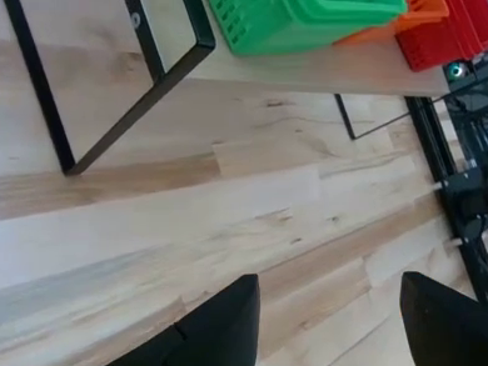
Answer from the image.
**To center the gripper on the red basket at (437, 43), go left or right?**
Right

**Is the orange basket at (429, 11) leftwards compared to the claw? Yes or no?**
No

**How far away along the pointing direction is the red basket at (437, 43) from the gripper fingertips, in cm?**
Around 33.8 cm

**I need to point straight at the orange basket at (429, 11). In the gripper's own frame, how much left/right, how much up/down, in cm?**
Right by 9.8 cm; up by 10.3 cm

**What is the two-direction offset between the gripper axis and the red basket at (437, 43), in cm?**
Right by 13.1 cm; up by 8.5 cm

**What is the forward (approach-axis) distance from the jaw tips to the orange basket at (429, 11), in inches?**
Around 10.3 in

